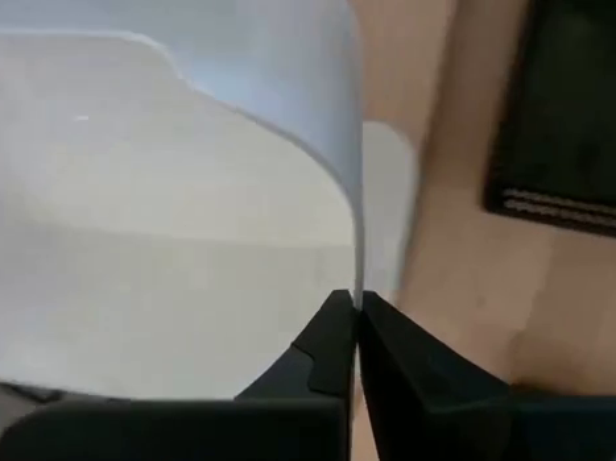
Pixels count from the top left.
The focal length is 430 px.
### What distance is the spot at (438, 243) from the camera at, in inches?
12.6 inches

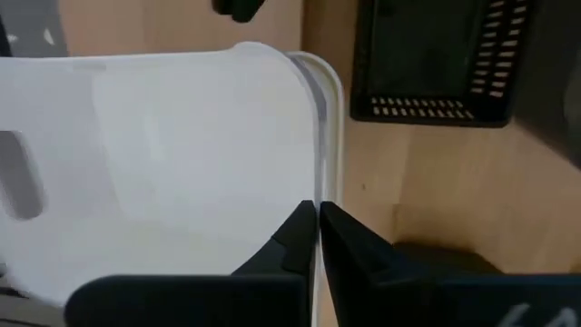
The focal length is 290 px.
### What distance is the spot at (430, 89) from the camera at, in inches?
9.9 inches

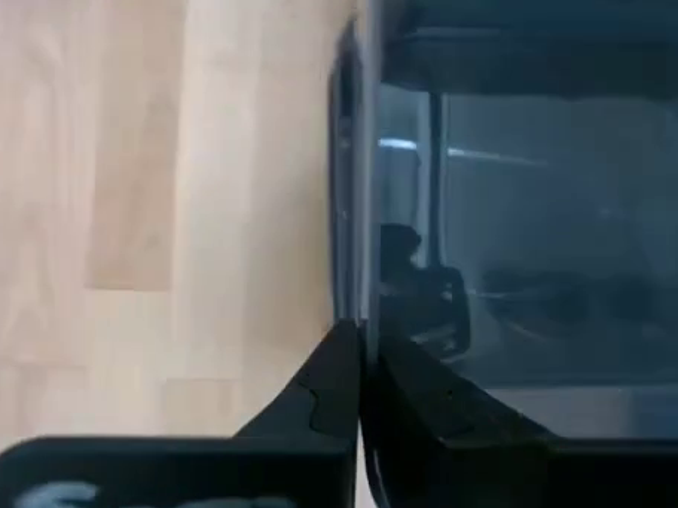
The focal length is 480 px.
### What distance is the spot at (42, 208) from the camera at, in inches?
11.1 inches

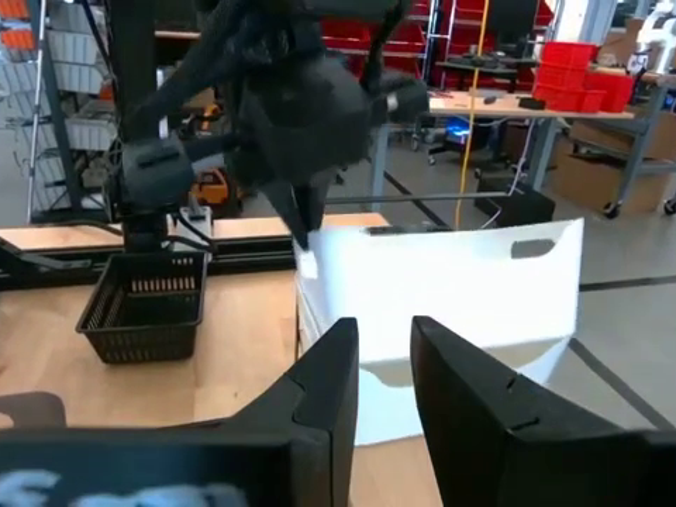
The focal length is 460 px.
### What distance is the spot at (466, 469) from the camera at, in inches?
2.8 inches

